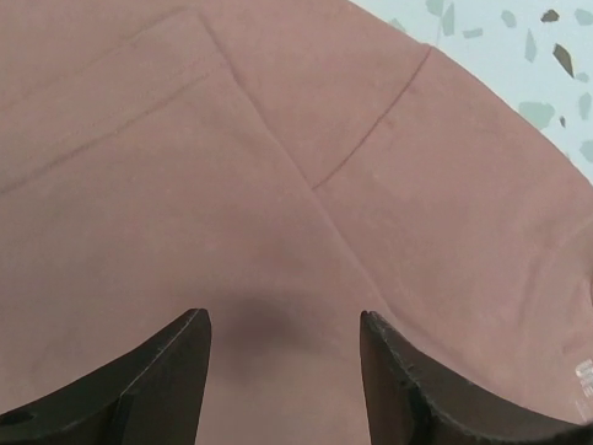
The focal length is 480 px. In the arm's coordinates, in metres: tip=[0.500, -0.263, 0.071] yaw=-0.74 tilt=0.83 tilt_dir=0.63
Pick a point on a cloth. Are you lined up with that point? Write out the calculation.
Cloth: at (158, 130)
Spot straight below the gripper: (257, 294)
Error right in the image ≈ -0.041 m
Error up in the image ≈ 0.067 m
Image right, in the arm's axes = (cos(yaw), sin(yaw)) = (cos(-0.74), sin(-0.74)) = (0.738, -0.674)
Image up, in the arm's axes = (-sin(yaw), cos(yaw)) = (0.674, 0.738)
Move = error right × image right + error up × image up = -0.041 × (0.738, -0.674) + 0.067 × (0.674, 0.738) = (0.015, 0.077) m
New position = tip + move = (0.500, -0.263) + (0.015, 0.077) = (0.515, -0.186) m
Distance to move = √(0.015² + 0.077²) = 0.078 m
Lined up (within 0.02 m)? 0.078 ≥ 0.02, so no
